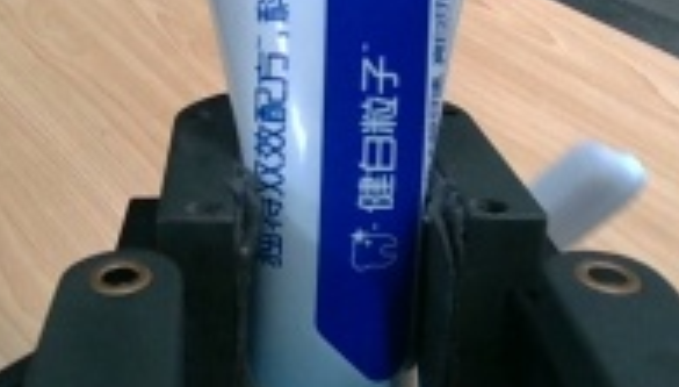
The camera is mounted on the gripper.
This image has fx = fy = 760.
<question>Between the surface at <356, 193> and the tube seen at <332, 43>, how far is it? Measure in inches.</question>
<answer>It comes to 0.6 in.</answer>
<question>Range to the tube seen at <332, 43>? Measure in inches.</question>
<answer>The depth is 3.0 in.</answer>
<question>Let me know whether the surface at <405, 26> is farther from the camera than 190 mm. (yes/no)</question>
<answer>no</answer>
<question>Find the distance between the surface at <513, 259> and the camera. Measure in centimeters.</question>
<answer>7.7 cm from the camera.</answer>
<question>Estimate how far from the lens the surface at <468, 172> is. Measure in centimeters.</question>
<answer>It's roughly 8.4 cm from the lens.</answer>
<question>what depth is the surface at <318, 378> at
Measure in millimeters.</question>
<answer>Approximately 86 mm.</answer>
